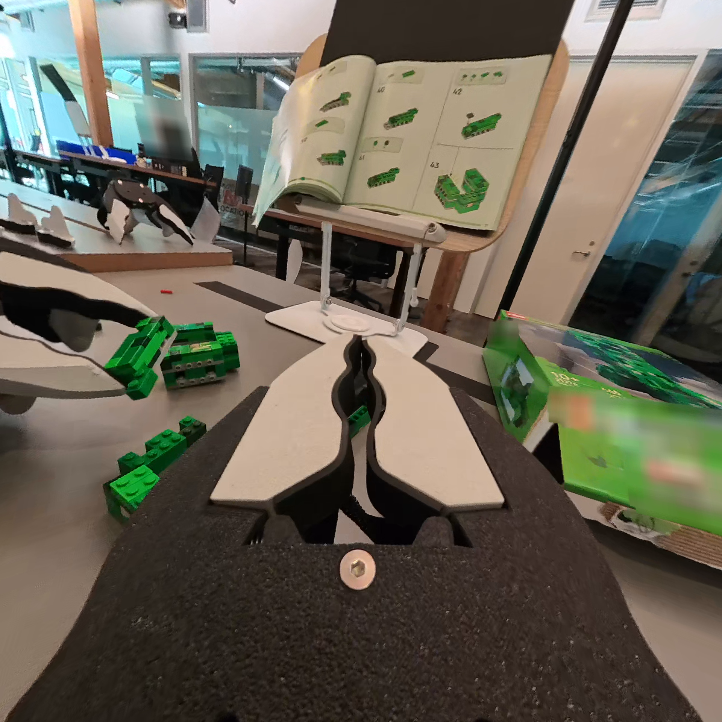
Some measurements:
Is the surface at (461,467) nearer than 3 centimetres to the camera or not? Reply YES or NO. NO.
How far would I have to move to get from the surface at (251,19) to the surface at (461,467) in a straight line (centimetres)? Approx. 585.9 centimetres.
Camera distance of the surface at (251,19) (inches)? Approx. 149.5 inches.
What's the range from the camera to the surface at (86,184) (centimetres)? Approx. 345.7 centimetres.
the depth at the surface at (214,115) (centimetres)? Approx. 463.6 centimetres.
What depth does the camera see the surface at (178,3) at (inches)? Approx. 160.1 inches.
